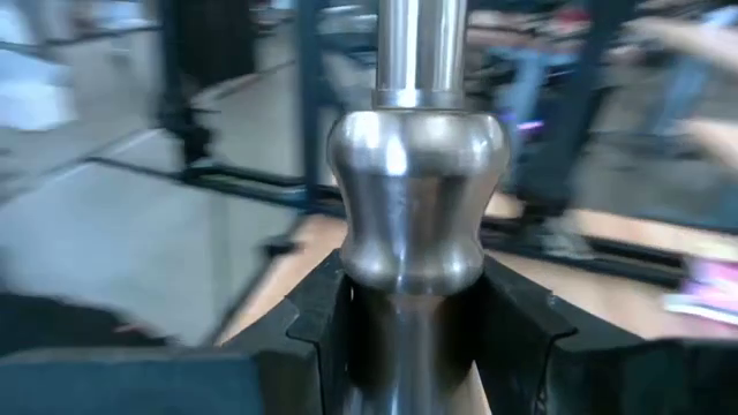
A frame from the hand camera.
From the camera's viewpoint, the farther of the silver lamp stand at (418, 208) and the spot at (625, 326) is the spot at (625, 326).
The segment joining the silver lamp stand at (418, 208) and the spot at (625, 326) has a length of 587 millimetres.
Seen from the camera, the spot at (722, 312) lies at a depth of 494 millimetres.
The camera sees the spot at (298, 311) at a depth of 67 millimetres.
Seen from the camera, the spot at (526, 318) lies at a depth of 67 millimetres.
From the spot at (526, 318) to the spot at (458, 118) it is 39 millimetres.
